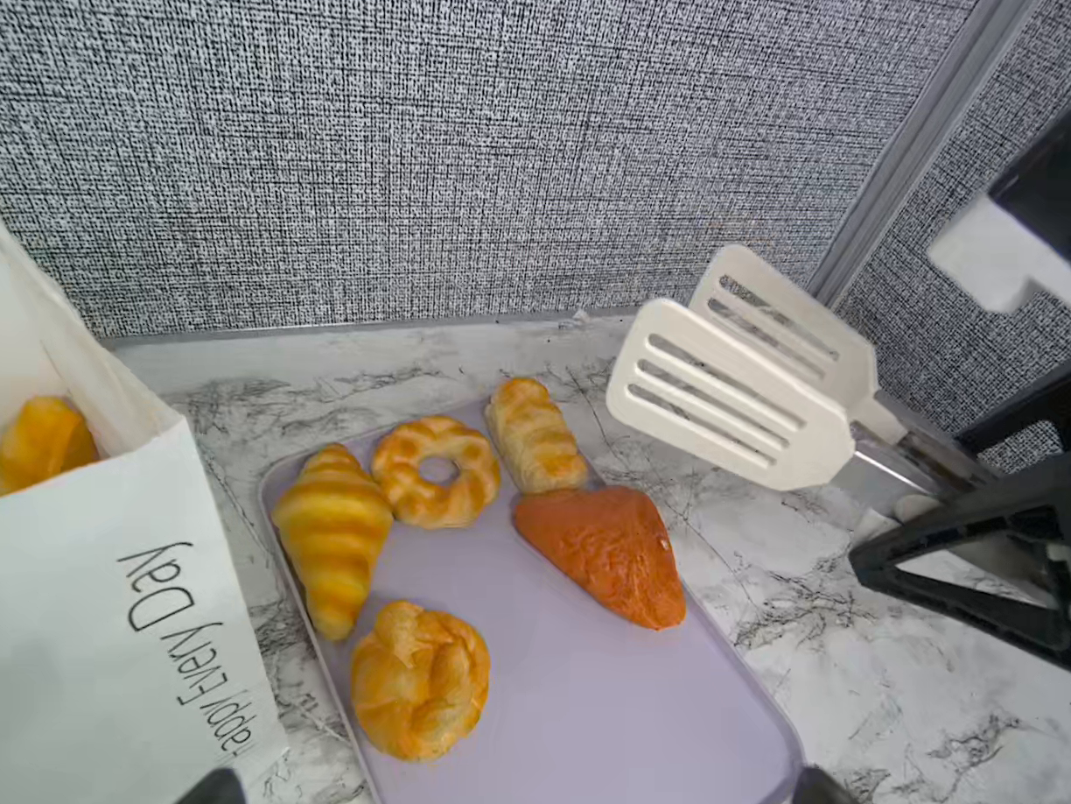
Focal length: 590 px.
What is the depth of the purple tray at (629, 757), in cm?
41.5
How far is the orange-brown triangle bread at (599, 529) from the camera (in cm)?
42.9
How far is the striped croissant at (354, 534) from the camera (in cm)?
39.9
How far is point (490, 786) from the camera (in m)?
0.364
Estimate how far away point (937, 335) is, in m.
0.705
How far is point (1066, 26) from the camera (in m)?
0.558
